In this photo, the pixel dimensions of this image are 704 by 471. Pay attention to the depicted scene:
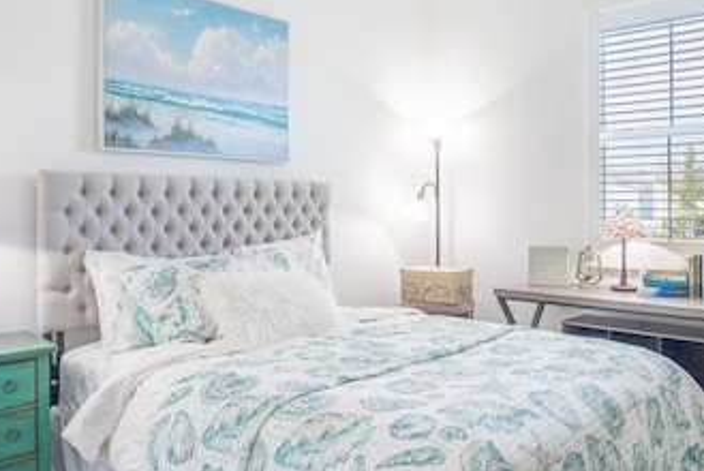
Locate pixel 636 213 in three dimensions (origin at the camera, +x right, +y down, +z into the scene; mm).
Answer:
(1645, -130, 3828)

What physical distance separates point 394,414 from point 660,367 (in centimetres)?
115

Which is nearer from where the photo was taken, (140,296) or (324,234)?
(140,296)

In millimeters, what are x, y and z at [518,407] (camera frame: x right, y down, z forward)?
(468, 477, 1890)

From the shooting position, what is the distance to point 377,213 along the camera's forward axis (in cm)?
445

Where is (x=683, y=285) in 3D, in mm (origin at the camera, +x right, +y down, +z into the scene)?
(1731, 261, 3450)

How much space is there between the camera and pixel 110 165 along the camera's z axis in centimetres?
319

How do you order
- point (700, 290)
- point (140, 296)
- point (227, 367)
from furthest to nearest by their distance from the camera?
point (700, 290)
point (140, 296)
point (227, 367)

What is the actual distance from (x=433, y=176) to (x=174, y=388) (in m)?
2.90

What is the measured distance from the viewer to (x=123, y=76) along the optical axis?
3180mm

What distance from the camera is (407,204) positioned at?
15.2 feet

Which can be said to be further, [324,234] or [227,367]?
[324,234]

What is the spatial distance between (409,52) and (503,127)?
847 mm

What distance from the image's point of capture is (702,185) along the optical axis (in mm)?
3581

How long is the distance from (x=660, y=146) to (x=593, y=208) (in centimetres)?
52

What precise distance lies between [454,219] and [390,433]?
309 cm

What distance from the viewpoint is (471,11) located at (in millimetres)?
4531

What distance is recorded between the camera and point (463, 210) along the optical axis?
4631mm

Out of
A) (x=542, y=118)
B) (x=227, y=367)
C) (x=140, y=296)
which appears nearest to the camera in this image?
(x=227, y=367)

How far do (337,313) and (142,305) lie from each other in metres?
0.89

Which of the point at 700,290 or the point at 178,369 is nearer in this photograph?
the point at 178,369

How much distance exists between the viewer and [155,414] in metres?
2.25

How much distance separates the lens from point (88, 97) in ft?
10.2
